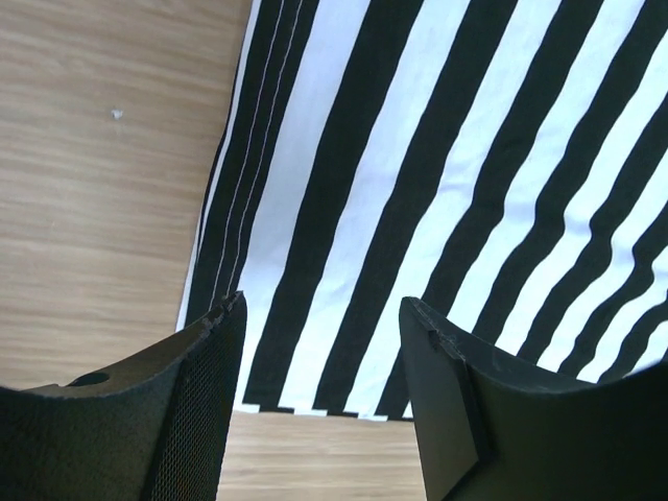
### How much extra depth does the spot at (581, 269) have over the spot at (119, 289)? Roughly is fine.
approx. 2 inches

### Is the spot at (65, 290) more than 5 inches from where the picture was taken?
yes

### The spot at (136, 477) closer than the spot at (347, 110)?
yes

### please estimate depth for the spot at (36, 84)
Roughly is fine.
approx. 6 inches

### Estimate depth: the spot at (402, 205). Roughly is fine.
approx. 7 inches

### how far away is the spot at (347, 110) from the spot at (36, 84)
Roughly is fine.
approx. 4 inches

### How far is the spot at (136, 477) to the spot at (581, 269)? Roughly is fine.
approx. 9 inches

